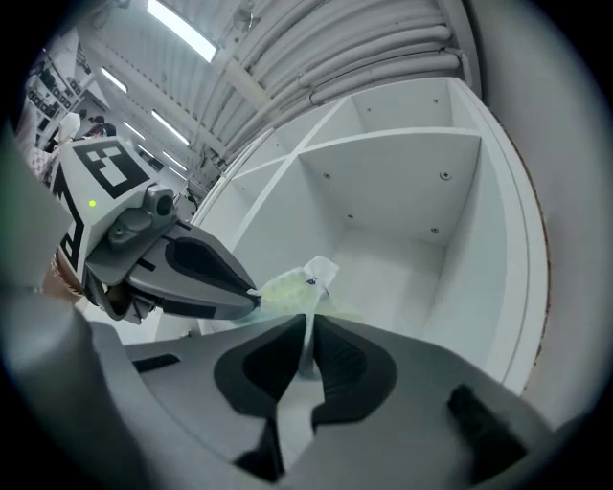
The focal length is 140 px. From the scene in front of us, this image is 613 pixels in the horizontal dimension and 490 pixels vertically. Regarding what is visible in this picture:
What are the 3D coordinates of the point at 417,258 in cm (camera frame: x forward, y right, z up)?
(26.7, 23.3, -3.3)

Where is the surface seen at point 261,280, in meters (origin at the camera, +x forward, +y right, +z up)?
(0.243, -0.082, -0.066)

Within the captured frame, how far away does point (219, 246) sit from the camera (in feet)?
0.470

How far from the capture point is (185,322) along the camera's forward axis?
0.481m

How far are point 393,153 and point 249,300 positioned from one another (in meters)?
0.229

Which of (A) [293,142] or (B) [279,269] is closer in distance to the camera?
(B) [279,269]

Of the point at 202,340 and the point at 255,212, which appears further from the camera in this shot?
the point at 255,212

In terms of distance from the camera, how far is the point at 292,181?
0.798ft

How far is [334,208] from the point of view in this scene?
1.135 feet

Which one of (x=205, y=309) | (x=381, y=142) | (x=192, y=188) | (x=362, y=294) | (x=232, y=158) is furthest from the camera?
(x=192, y=188)

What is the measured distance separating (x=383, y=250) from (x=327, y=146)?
25.4cm

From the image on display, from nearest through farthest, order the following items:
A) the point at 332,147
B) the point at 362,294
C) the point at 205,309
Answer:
the point at 205,309
the point at 332,147
the point at 362,294

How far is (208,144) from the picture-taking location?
2.514 meters

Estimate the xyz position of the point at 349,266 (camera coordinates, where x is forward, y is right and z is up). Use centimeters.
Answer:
(35.4, 10.2, -5.8)

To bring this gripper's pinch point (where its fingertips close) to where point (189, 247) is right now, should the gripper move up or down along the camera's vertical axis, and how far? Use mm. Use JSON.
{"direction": "up", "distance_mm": 49}

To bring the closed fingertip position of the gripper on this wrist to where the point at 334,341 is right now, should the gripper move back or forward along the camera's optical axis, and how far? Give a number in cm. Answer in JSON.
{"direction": "back", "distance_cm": 2.3}

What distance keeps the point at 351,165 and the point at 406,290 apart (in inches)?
10.28

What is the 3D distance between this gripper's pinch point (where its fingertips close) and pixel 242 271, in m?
0.072

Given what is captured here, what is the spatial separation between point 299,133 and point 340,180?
475 mm

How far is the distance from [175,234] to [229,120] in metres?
3.070

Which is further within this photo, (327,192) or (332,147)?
(327,192)

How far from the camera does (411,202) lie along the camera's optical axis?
20.2 centimetres

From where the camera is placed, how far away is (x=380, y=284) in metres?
0.292

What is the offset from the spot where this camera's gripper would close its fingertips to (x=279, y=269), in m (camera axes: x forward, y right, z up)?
(0.161, -0.048, 0.004)

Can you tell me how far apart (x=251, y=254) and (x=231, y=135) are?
10.908 feet

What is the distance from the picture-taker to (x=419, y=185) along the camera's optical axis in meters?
0.165

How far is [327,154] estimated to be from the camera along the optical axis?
0.205m
